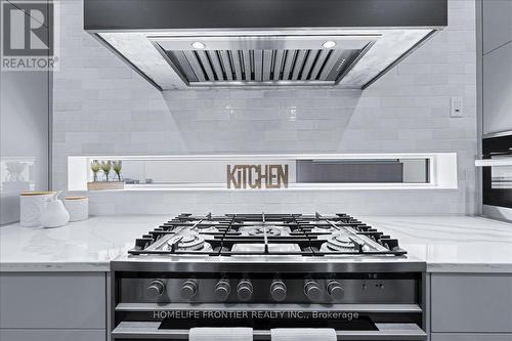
Tell me how far into the scene the white ceramic canister seen at (x=32, y=207) sits, measured from the camera. Answer in metres. 1.82 meters
Quick check: how far is the gas cooktop seen at (x=266, y=236) from the oven door handle seen at (x=265, y=334) (metres)? 0.33 meters
Range to the oven door handle seen at (x=265, y=334) (metres)? 1.25 meters
How far into the scene is the gas cooktop seen at (x=266, y=236), counting from the camera (metres)? 1.48 meters
In this picture, how far from the camera is the stainless steel oven control panel seen at (x=266, y=290) (metres)? 1.31 meters
Estimate how far from the lens pixel (x=1, y=158) is. Answer in metres. 1.81 meters
Measured from the camera, is pixel (x=29, y=36) farther than pixel (x=224, y=258)? Yes
I need to know which is nearer the camera, pixel (x=315, y=168) or the stainless steel oven seen at (x=264, y=305). The stainless steel oven seen at (x=264, y=305)
